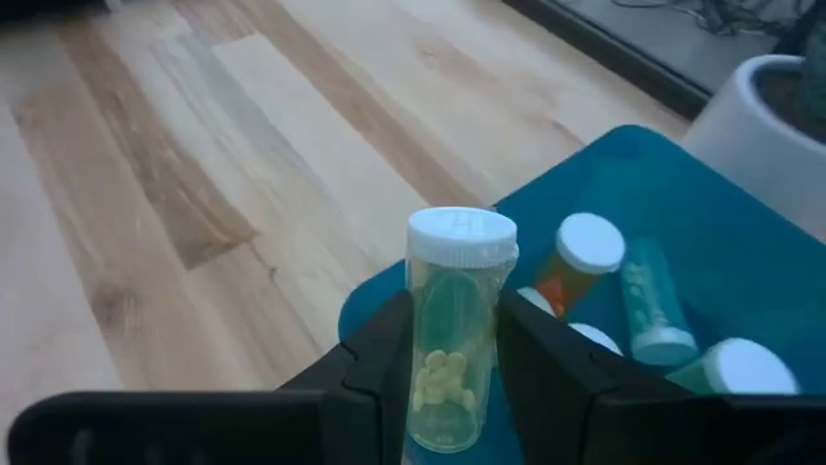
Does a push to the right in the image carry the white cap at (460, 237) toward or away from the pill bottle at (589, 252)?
toward
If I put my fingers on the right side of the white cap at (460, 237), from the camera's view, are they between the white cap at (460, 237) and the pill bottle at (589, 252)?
yes
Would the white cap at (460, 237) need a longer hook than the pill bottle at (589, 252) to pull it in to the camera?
no
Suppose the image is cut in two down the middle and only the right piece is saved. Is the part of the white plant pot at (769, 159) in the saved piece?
yes
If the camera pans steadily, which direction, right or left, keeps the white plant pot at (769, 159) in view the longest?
right
